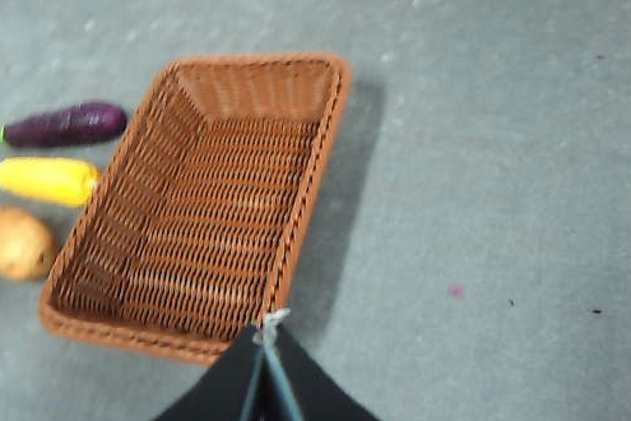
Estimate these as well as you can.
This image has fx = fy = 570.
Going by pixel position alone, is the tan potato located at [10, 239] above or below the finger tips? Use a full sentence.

In the frame, the tan potato located at [10, 239] is above the finger tips.

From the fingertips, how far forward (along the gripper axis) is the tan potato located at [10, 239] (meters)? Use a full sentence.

The approach depth from the fingertips to the tan potato located at [10, 239] is about 0.358 m.

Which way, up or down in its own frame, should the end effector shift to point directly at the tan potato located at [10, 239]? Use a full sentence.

In the gripper frame, the vertical direction toward the tan potato located at [10, 239] is down.

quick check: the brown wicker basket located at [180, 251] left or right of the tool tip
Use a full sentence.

To grasp the brown wicker basket located at [180, 251], the jaws have to slide left.

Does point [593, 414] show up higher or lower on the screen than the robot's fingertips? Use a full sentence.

Point [593, 414] is lower in the image.

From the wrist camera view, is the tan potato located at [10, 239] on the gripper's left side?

yep

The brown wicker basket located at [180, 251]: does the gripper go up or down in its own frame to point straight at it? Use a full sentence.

In the gripper frame, the vertical direction toward the brown wicker basket located at [180, 251] is down.

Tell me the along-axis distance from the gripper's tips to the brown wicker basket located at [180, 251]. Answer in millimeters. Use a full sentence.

The forward distance from the fingertips along the gripper's axis to the brown wicker basket located at [180, 251] is 350 mm.

